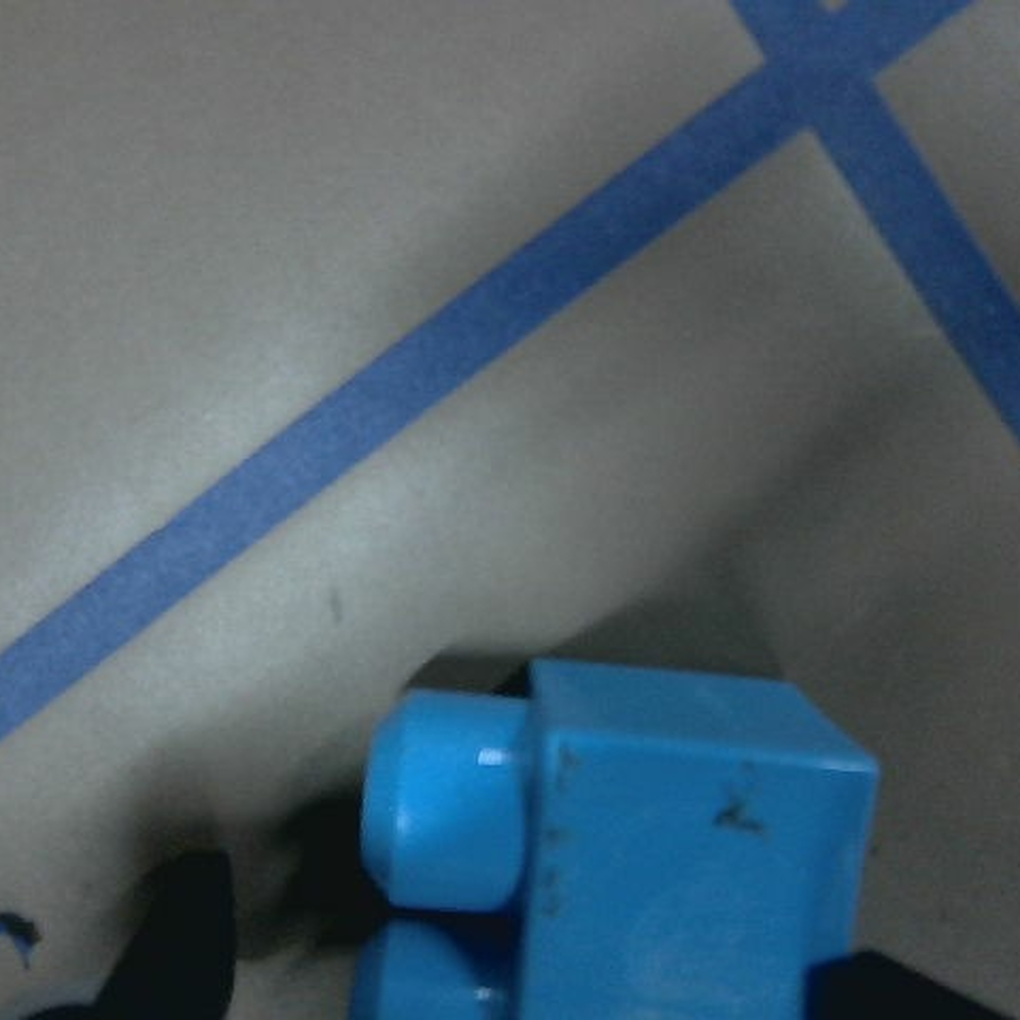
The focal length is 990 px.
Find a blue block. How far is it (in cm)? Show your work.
Pixel: (661, 827)
Edges: (364, 840), (865, 840)
Size in pixels = 865 - 364 = 501 px
Actual size ~ 5.8 cm
Depth = focal length * actual size / size in pixels = 990 * 5.8 / 501 = 11.5 cm
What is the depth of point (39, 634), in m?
0.14
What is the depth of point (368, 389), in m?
0.14
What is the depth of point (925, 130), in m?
0.13
